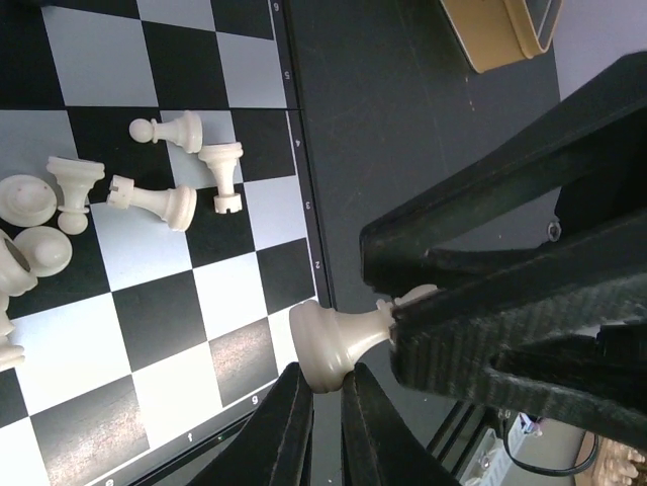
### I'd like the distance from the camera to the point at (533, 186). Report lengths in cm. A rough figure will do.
8 centimetres.

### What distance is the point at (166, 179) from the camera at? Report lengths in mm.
153 millimetres.

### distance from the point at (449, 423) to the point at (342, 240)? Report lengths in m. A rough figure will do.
0.20 metres.

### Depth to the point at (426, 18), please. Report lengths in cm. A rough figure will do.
31 centimetres.

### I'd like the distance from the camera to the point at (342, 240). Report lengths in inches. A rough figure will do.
10 inches.

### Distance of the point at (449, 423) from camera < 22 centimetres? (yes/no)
No.

